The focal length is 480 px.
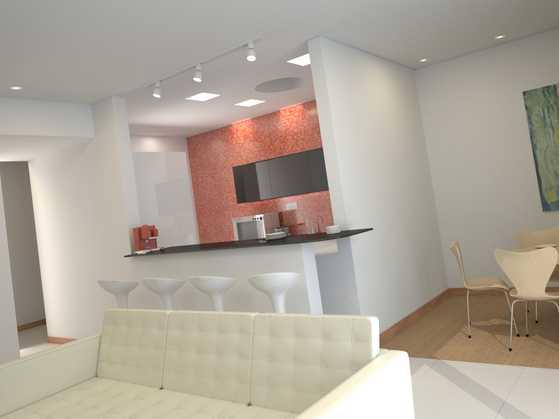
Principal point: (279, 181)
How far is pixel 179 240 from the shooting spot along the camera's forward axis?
22.1 feet

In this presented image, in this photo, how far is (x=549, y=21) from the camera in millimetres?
5487

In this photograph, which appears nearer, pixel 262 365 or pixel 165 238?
pixel 262 365

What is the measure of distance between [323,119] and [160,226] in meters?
2.90

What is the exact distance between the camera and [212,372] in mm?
2967

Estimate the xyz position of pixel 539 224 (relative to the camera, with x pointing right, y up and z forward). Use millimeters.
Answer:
(3217, -539, 5977)

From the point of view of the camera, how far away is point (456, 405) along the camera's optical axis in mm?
3360

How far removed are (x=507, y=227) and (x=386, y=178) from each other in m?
1.88

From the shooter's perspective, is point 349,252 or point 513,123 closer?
point 349,252

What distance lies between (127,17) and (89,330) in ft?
14.8

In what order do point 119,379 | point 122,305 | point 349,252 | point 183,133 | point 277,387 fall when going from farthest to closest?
point 183,133 > point 122,305 > point 349,252 > point 119,379 > point 277,387

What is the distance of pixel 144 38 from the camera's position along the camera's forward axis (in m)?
4.32

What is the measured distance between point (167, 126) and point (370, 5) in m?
5.05

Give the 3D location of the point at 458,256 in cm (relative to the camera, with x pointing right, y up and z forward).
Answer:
(178, -75, 480)

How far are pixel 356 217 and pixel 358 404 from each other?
3.02m

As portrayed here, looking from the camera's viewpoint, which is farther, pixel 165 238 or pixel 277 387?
pixel 165 238

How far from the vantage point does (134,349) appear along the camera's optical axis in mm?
3477

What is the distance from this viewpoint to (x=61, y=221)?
6.87m

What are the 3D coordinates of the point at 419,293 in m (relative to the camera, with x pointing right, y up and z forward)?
(1.71, -1.38, 5.89)

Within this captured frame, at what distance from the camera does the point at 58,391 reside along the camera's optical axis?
11.3 ft

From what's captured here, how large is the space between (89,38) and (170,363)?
2.77m

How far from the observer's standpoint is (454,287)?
6.65m

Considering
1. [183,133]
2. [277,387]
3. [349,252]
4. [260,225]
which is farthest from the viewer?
[183,133]
